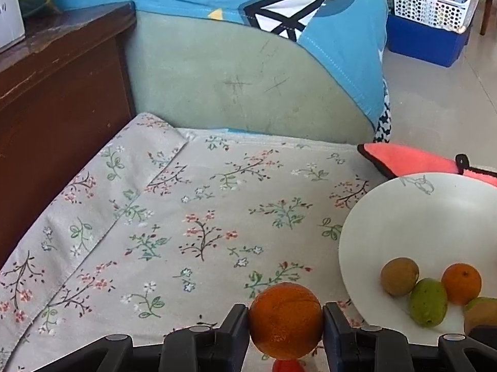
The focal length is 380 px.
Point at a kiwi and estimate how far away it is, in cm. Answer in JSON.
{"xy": [400, 274], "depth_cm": 26.0}
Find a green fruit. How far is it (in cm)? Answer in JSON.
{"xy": [428, 297], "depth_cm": 24.4}
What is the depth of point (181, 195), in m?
0.373
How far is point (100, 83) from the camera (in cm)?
37.2
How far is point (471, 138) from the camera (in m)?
1.094
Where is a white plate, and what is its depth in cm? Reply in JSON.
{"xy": [440, 219], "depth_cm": 32.5}
